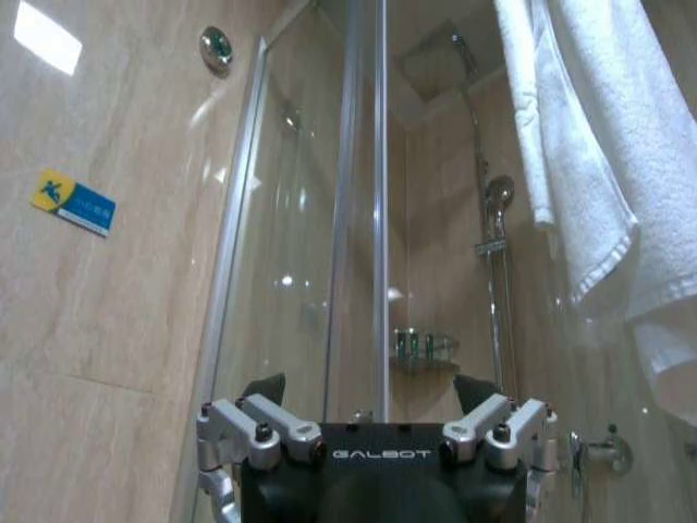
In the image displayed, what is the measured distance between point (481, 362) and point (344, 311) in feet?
2.945

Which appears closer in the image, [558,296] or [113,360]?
[113,360]

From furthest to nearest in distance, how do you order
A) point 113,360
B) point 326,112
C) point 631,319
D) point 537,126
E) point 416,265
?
point 416,265
point 326,112
point 113,360
point 537,126
point 631,319

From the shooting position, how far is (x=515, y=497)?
0.111 metres

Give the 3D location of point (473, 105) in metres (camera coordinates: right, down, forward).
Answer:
(0.565, -0.553, 1.632)

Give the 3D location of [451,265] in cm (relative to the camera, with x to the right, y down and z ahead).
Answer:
(42.8, 0.0, 150.7)

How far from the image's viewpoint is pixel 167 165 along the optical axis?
849 millimetres

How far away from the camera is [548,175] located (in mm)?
539

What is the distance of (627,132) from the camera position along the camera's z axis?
427mm

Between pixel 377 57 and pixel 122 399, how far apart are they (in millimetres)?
735

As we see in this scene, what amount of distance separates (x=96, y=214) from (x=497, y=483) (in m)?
0.839

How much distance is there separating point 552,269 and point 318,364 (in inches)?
37.93

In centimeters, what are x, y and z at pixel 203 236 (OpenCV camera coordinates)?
(-37.1, -5.3, 89.0)

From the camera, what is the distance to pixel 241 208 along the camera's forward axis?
0.941m

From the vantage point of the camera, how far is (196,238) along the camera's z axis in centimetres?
87.7

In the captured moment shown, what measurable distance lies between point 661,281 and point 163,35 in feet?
3.485

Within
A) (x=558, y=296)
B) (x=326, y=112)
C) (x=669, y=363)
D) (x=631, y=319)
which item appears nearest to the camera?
(x=669, y=363)

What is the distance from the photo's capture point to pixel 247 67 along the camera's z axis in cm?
108.9

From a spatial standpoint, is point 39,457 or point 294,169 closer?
point 39,457

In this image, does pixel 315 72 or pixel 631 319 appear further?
pixel 315 72

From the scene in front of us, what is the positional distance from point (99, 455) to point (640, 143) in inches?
36.10

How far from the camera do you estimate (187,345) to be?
2.662ft

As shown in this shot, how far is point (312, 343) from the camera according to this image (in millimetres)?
631
